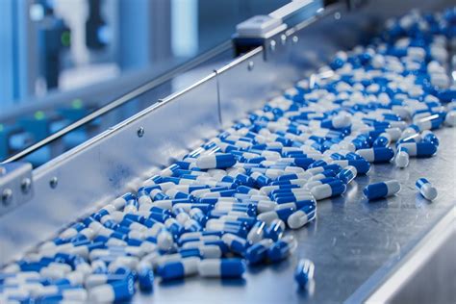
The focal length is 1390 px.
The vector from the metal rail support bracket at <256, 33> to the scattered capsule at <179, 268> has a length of thirty-one centimetres.
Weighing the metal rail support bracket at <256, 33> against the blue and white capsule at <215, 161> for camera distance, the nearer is the blue and white capsule.
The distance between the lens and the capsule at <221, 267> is fifty-nine centimetres.
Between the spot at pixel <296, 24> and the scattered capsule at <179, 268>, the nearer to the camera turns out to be the scattered capsule at <179, 268>.
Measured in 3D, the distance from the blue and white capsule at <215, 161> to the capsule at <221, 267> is fifteen centimetres.
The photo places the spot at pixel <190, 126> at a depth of seventy-seven centimetres.
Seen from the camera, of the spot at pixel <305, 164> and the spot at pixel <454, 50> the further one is the spot at pixel <454, 50>.
